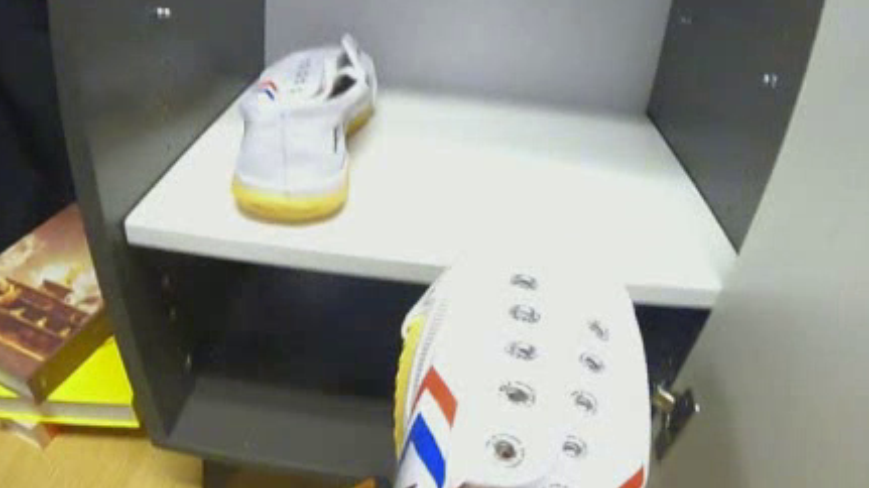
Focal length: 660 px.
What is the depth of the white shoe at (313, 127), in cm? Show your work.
Physical size: about 7.1 cm
Edges: (245, 121), (355, 132)
Size in the image = sqrt((355 - 245)^2 + (132 - 121)^2) = 111 px
Distance = focal length * physical size / size in the image = 660 * 7.1 / 111 = 42.2 cm
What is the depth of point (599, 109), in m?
0.575
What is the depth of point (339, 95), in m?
0.452
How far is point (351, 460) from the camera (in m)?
0.455
